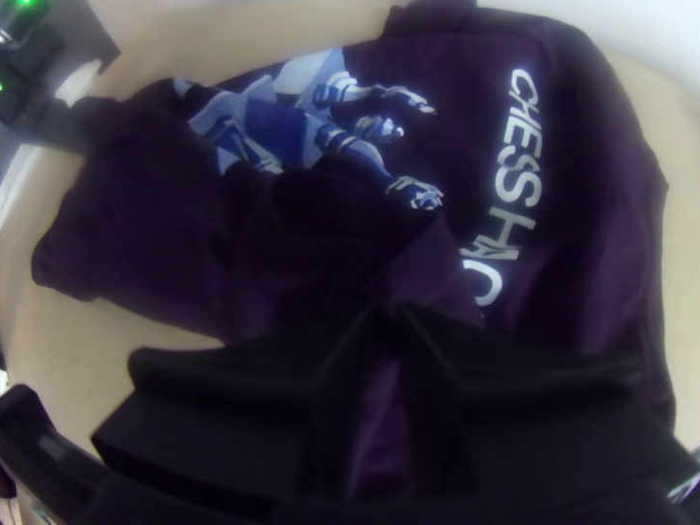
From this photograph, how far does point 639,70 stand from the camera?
0.186 metres

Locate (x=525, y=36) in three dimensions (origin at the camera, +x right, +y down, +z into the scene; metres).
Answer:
(0.126, -0.164, 0.177)

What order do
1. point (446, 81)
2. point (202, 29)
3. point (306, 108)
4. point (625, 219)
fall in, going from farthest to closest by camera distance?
point (202, 29) → point (306, 108) → point (446, 81) → point (625, 219)

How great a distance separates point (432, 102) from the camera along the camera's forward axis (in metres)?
0.189

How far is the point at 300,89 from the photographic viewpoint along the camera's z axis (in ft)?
0.741

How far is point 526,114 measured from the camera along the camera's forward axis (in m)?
0.169

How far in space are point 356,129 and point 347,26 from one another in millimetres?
178

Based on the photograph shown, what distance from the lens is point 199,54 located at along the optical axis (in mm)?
333

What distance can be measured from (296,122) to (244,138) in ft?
0.122

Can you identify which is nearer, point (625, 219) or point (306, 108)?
point (625, 219)

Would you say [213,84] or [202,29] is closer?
[213,84]

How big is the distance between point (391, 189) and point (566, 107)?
0.434ft

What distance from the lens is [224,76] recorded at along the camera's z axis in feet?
0.964

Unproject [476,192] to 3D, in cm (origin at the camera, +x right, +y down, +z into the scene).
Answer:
(6.7, -3.6, 16.5)

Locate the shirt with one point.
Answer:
[144,224]

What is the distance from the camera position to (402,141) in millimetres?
187

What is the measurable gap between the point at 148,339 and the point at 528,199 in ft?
0.856

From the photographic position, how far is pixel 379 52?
0.678 ft
